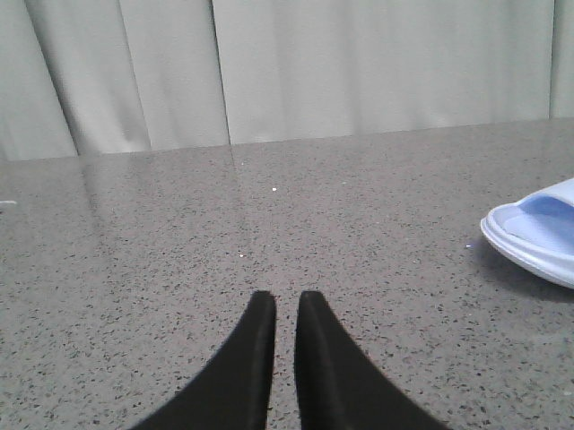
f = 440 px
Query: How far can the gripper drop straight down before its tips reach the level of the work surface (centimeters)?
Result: 9.1
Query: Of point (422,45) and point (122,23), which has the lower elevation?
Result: point (422,45)
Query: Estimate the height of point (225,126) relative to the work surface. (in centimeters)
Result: 2.7
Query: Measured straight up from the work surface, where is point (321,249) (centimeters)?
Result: 0.0
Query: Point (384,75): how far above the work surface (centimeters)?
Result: 7.6
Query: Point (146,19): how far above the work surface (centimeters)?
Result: 17.9
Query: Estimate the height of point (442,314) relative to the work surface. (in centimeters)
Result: 0.0
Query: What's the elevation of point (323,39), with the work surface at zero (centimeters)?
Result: 13.0
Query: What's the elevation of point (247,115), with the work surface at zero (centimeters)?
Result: 4.0
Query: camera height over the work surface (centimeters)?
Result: 16.6
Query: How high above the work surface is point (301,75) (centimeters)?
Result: 8.8
